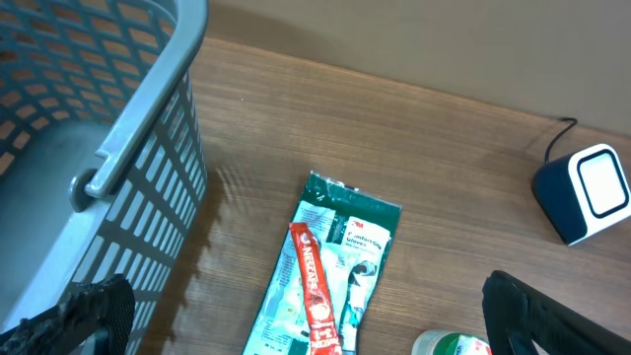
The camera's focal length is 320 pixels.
(1) How far does the point at 131,190 lie from the point of view of this shot, in centimetres?
Solution: 20.9 cm
(2) The point at 79,277 or the point at 99,124: which one is nearer the camera?
Solution: The point at 79,277
(3) Report the depth value at the point at 261,69. (in centimetres)
Solution: 53.3 cm
(4) Between the point at 587,222 and the point at 205,144, what's the distance, in centimetres?
Solution: 53.4 cm
(5) At what distance from the camera does the point at 66,278 appear, in centimetres?
Solution: 15.1 cm
(6) Need depth of the point at 205,144 from the camera. (in centimetres)
Solution: 46.9 cm
(7) i need the depth for the point at 587,222
(in centimetres)
Solution: 41.8 cm
